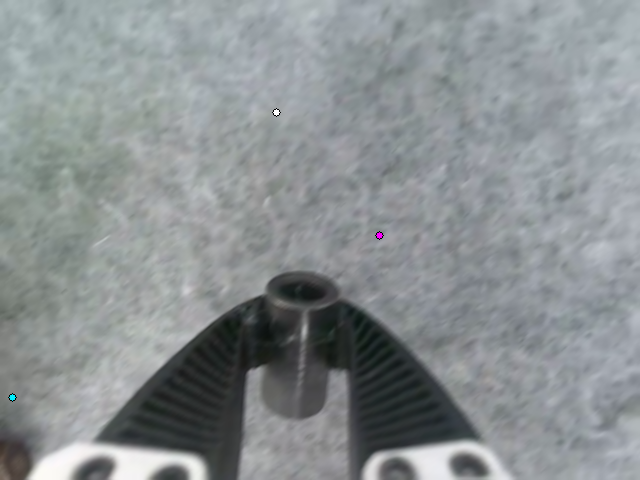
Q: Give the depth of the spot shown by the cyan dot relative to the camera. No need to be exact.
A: 15 cm
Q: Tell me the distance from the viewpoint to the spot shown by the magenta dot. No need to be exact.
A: 14 cm
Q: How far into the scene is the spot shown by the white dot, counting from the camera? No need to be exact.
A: 13 cm
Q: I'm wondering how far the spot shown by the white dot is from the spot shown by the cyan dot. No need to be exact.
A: 13 cm
